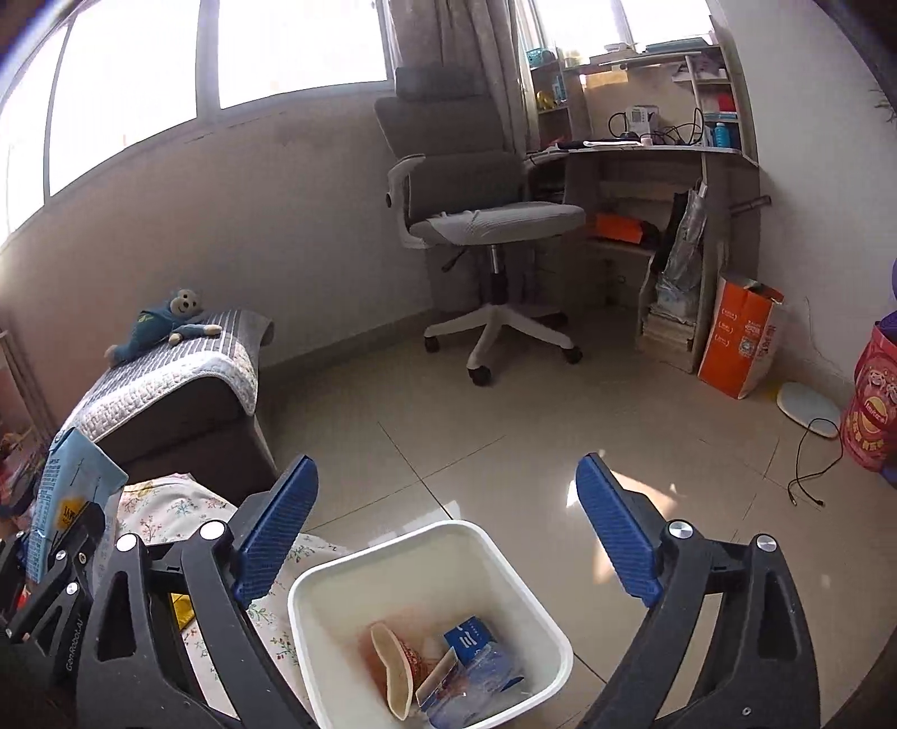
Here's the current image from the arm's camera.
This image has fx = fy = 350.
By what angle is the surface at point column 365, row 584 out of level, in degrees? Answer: about 83 degrees
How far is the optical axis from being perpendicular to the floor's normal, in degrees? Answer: about 29 degrees
